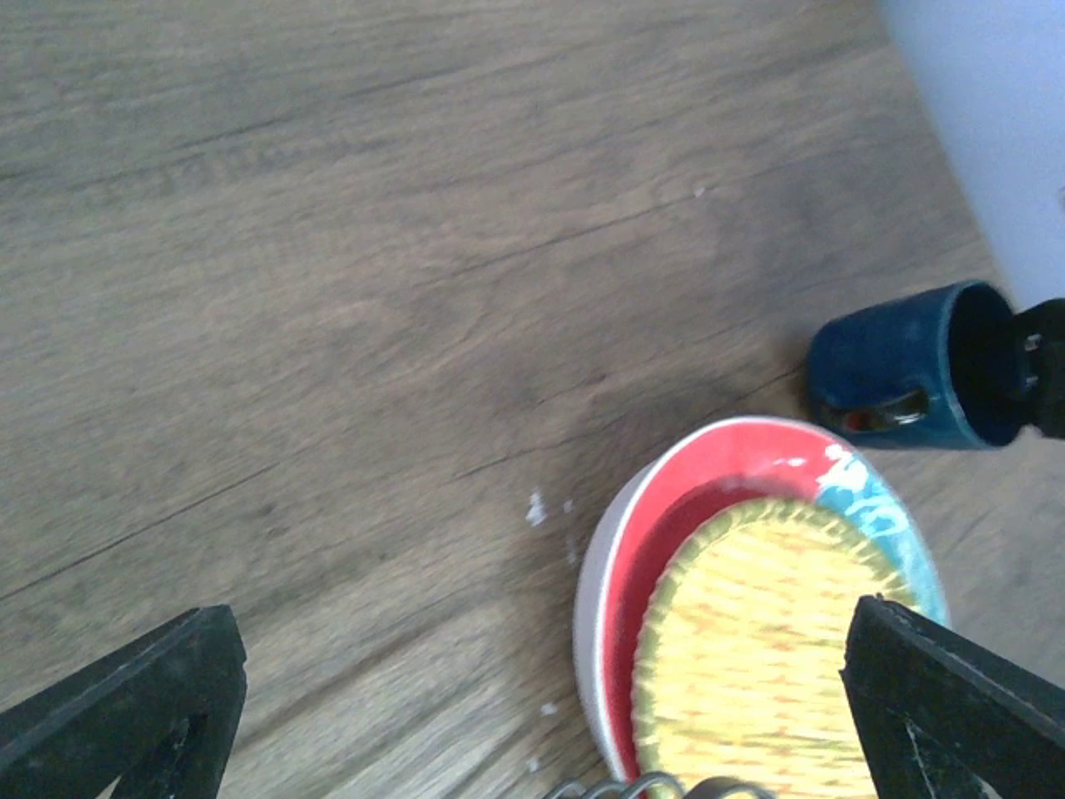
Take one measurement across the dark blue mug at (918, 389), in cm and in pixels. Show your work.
Actual span ≈ 8.2 cm
Edge pixels: (918, 293), (918, 446)
Apparent span = 446 - 293 = 153 px
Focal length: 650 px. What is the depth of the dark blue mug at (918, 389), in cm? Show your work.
Depth = focal length · actual span / apparent span = 650 · 8.2 / 153 = 34.8 cm
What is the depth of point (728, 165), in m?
0.418
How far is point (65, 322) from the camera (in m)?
0.233
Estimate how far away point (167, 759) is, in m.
0.080
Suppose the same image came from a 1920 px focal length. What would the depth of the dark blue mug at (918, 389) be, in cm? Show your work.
Depth = focal length · actual span / apparent span = 1920 · 8.2 / 153 = 102.9 cm
